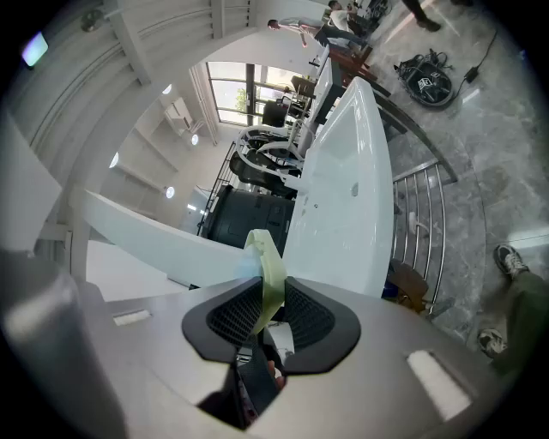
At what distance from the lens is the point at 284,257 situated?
593 millimetres

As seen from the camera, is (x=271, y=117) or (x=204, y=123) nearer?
(x=271, y=117)

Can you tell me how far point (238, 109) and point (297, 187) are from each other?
20.879 feet

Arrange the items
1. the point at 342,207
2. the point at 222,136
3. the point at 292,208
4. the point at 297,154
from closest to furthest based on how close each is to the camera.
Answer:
the point at 342,207, the point at 292,208, the point at 297,154, the point at 222,136

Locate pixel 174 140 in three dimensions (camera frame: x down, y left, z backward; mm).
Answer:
(-3305, 4380, -4328)

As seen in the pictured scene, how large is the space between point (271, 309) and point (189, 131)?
7.085 metres

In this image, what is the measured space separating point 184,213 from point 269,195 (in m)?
5.667

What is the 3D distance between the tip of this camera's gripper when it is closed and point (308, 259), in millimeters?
431

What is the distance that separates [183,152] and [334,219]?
7.315m

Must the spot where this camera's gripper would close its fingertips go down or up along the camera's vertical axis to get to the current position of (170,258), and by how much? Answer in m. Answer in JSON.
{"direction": "down", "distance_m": 0.160}

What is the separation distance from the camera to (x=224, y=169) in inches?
226.32

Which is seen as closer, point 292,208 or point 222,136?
point 292,208

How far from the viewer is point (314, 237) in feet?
1.686

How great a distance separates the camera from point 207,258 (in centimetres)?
56.1

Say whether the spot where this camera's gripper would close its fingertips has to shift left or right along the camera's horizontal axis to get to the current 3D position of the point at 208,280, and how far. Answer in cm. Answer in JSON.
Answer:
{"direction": "left", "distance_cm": 31.3}

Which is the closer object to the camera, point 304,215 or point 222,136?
point 304,215

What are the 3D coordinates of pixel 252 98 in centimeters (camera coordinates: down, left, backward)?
(-459.4, 88.4, -398.8)

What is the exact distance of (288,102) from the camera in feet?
7.180

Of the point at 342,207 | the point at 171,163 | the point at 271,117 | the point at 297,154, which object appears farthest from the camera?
the point at 171,163

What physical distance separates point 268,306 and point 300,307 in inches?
1.44

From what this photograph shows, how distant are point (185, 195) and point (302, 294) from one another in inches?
258.68

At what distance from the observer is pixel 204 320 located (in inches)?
1.80

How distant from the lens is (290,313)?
93 mm

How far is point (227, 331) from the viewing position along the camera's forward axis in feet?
0.203

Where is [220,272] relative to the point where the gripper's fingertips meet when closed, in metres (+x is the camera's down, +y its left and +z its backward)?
(0.212, 0.254, -0.451)

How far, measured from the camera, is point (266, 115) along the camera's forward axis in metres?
2.307

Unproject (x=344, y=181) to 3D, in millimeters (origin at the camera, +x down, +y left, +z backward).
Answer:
(-157, -312, -537)
